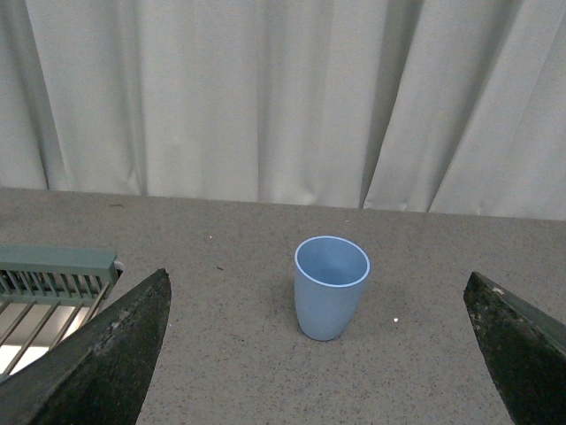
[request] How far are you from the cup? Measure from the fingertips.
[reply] 32.5 centimetres.
